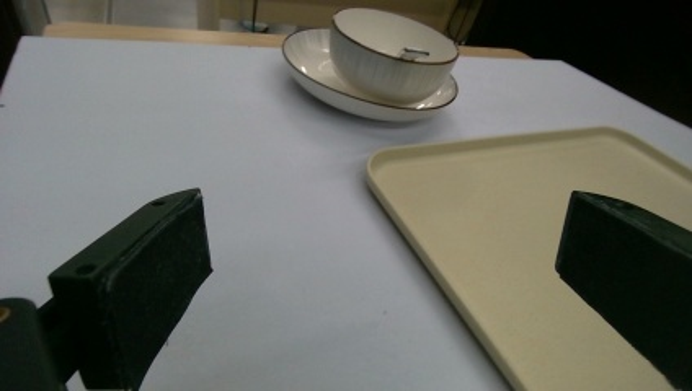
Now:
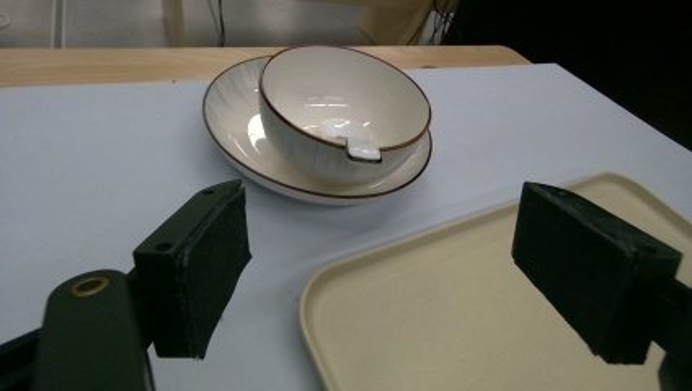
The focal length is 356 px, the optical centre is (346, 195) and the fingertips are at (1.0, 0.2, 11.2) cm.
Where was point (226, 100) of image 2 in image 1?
[300, 47]
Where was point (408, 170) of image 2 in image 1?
[441, 98]
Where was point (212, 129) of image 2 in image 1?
[293, 63]
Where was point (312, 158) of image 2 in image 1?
[372, 73]
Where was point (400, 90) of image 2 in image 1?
[433, 41]
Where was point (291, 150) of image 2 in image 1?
[356, 69]
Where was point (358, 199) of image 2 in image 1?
[405, 111]
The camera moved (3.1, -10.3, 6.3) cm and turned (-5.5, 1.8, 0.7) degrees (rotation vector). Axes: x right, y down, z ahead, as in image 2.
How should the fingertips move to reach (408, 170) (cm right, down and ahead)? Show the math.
In image 1: (441, 98)
Lens distortion: small
With the camera's turn undone = (441, 98) rotated by (5.5, -1.8, -0.7) degrees = (430, 60)
Parallax in y = 60 - 170 = -110 px
Pixels from centre = 60 - 195 = -135 px
Depth = (focal length * move down - pixels from centre * move ahead) / parallax = (356 * (-10.3) - (-135) * 6.3) / (-110) = (-3666.8 - (-850.5)) / (-110) = -2816.3 / (-110) = 25.6 cm
Right of the camera = (x - centre x) * depth / focal length = (408 - 346) * 25.6 / 356 = 4.5 cm
Down from the camera = (y - centre y) * depth / focal length = (170 - 195) * 25.6 / 356 = -1.8 cm
From the fingertips = (right, down, depth) - fingertips = (4.5, -1.8, 25.6) - (1.0, 0.2, 11.2) = (3.5, -2.0, 14.4) cm
Would the fingertips close on that exact spot? no
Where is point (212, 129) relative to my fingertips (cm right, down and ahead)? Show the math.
In image 1: (293, 63)
Lens distortion: small
With the camera's turn undone = (293, 63) rotated by (5.5, -1.8, -0.7) degrees = (277, 22)
Parallax in y = 22 - 129 = -107 px
Pixels from centre = 22 - 195 = -173 px
Depth = (focal length * move down - pixels from centre * move ahead) / parallax = (356 * (-10.3) - (-173) * 6.3) / (-107) = (-3666.8 - (-1089.9)) / (-107) = -2576.9 / (-107) = 24.1 cm
Right of the camera = (x - centre x) * depth / focal length = (212 - 346) * 24.1 / 356 = -9.1 cm
Down from the camera = (y - centre y) * depth / focal length = (129 - 195) * 24.1 / 356 = -4.5 cm
From the fingertips = (right, down, depth) - fingertips = (-9.1, -4.5, 24.1) - (1.0, 0.2, 11.2) = (-10.1, -4.7, 12.9) cm
Would the fingertips close on that exact spot? no
